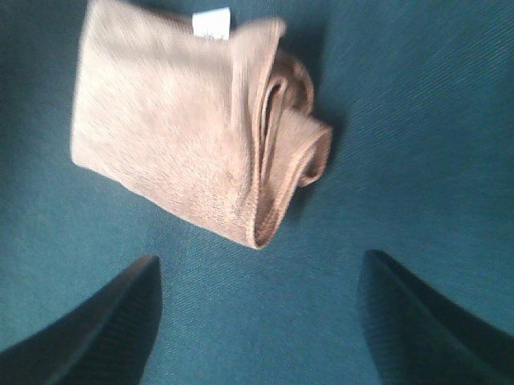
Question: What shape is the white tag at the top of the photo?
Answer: Roughly rectangular.

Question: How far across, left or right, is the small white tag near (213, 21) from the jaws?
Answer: Left: 25 mm

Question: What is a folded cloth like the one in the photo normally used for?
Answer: A cloth like this is normally used for wiping or drying things.

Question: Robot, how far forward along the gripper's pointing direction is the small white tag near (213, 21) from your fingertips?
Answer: Approx. 180 mm

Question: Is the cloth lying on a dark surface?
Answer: Yes, the cloth is lying on a dark blue-green surface.

